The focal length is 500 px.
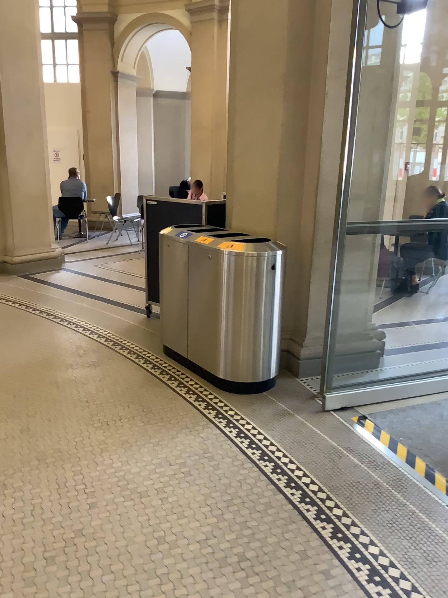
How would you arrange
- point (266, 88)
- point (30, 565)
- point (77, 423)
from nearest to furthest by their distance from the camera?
point (30, 565), point (77, 423), point (266, 88)

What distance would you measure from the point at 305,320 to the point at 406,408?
0.91m

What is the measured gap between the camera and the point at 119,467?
253 cm

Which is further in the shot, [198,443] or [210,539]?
[198,443]

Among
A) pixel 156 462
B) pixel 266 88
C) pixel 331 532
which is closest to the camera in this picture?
pixel 331 532

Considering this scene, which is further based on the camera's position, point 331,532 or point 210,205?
point 210,205

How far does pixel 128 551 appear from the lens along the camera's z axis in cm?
199

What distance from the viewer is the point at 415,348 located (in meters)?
4.27

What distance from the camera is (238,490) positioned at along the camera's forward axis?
237 cm

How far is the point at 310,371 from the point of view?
11.8ft

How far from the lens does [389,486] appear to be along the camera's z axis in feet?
8.00

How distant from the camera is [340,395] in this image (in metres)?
3.35

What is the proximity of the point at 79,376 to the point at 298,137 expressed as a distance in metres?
2.29

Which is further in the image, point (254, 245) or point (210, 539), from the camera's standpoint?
point (254, 245)

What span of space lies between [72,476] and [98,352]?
164 centimetres

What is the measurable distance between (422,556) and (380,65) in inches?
115

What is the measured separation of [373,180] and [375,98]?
0.55 metres

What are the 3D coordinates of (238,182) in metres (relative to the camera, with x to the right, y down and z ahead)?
(0.10, -0.91, 3.95)

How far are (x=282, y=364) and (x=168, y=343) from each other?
0.93 m

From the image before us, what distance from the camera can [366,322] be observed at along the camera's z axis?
3.99 metres

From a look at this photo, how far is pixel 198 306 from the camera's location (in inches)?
135

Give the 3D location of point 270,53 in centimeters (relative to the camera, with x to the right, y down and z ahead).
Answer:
(31, -166, 338)

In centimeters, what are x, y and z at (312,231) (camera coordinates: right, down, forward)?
(62, -47, 352)
